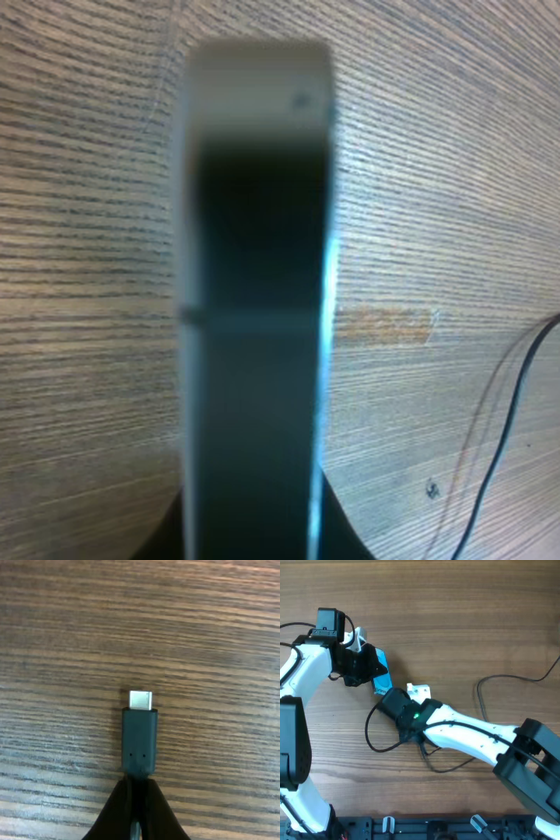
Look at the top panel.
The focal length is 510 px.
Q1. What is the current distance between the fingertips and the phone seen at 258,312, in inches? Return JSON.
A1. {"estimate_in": 2.2}

